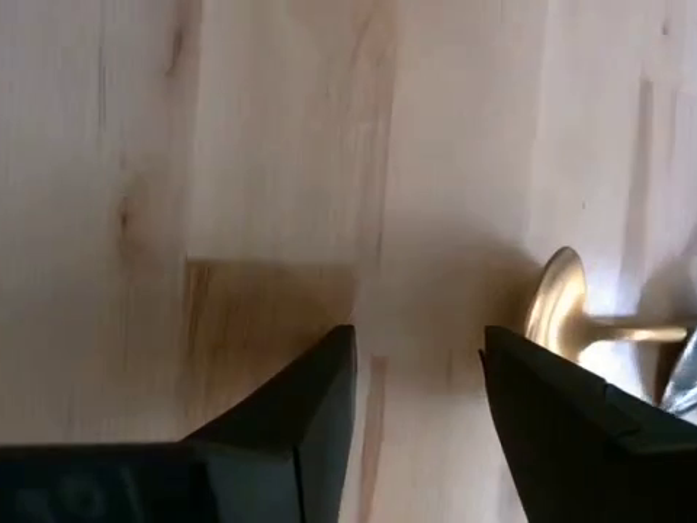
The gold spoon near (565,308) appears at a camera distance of 122 mm.
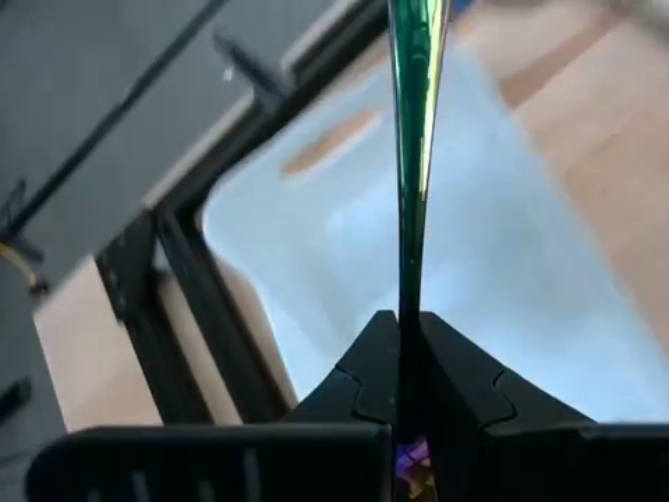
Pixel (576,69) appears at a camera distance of 222 mm.
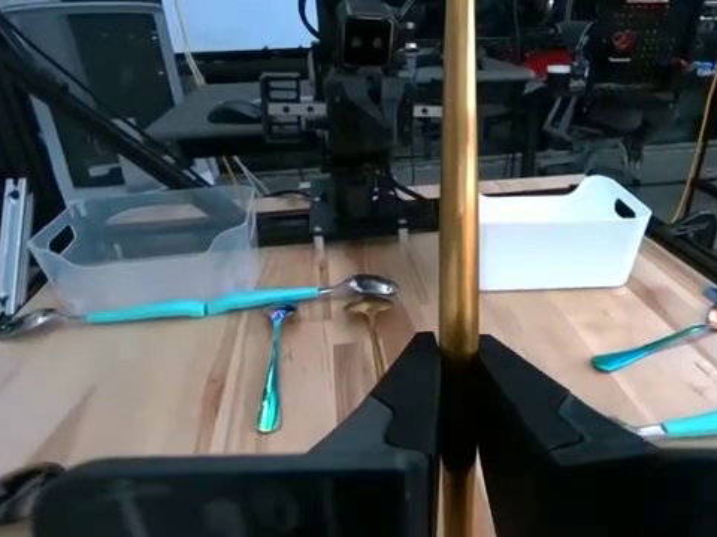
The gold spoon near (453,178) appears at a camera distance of 101 mm.
